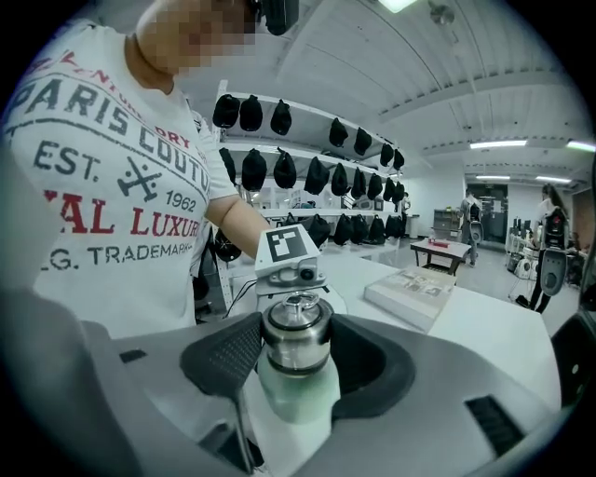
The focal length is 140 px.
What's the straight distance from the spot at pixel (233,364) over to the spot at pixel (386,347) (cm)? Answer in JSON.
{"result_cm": 8.7}
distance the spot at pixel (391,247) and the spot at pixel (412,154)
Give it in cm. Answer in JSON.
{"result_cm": 340.7}
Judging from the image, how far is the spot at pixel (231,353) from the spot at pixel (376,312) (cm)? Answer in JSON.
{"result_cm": 30.8}
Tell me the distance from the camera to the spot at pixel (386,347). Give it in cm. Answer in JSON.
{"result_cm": 5.3}
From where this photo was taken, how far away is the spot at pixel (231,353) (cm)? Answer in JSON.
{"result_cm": 6.6}
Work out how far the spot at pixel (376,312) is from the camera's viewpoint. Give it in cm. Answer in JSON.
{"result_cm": 27.0}
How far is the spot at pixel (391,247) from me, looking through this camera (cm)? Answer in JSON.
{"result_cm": 153.2}
